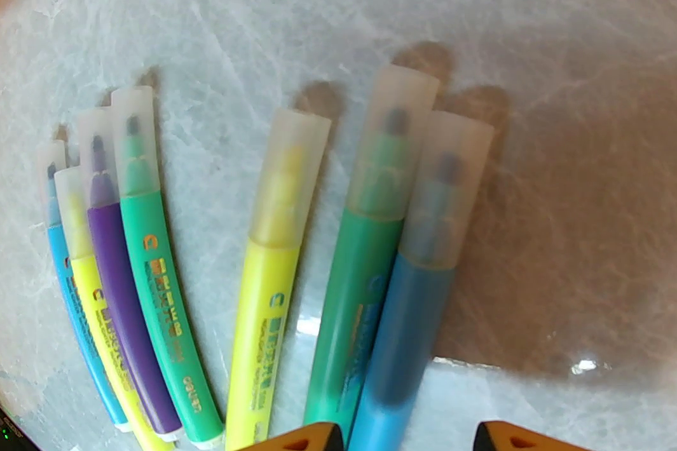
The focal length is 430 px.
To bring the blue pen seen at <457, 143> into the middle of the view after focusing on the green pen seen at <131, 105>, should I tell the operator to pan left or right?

right

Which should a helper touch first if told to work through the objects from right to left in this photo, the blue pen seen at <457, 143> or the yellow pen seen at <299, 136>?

the blue pen

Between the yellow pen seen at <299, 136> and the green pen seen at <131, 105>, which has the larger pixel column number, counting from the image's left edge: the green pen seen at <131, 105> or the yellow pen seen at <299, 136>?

the yellow pen

